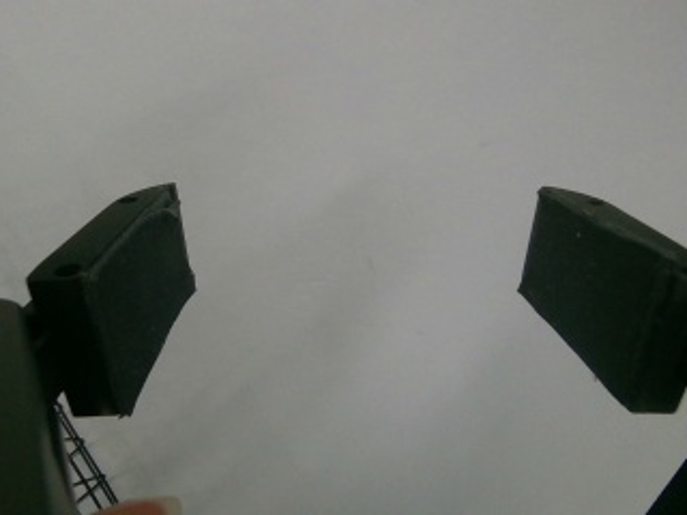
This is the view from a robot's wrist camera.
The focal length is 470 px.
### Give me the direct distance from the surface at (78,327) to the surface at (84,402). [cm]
~1.5cm

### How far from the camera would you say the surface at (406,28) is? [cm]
~22.1cm

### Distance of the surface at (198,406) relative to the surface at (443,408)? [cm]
~8.5cm

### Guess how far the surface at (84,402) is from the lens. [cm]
~7.7cm

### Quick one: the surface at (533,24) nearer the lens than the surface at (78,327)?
no

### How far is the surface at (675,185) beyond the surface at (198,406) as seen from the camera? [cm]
~6.6cm

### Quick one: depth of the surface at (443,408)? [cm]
~16.6cm

